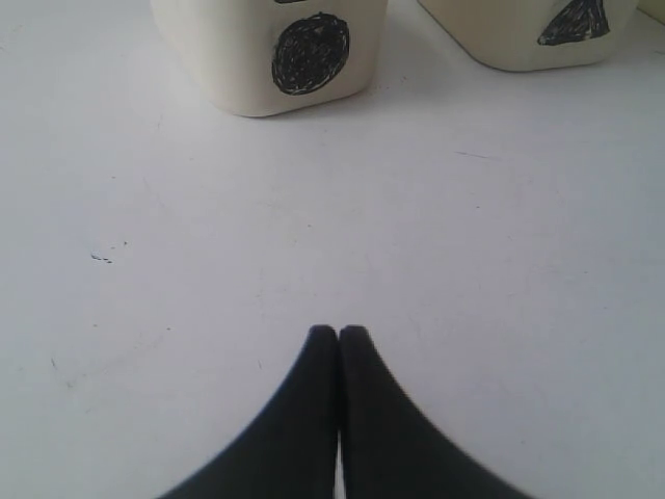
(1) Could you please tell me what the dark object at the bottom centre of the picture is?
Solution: It looks like the robot's own black gripper, with its two fingers close together.
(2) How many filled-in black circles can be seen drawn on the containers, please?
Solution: Just one.
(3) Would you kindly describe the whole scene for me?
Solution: A mostly bare, whitish surface with a few dark scuffs and marks fills most of the view. Cream-coloured containers with black hand-drawn shapes stand along the top, cut off by the edge of the picture. A dark gripper reaches in from the bottom.
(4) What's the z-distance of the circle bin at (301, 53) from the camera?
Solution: 0.379 m
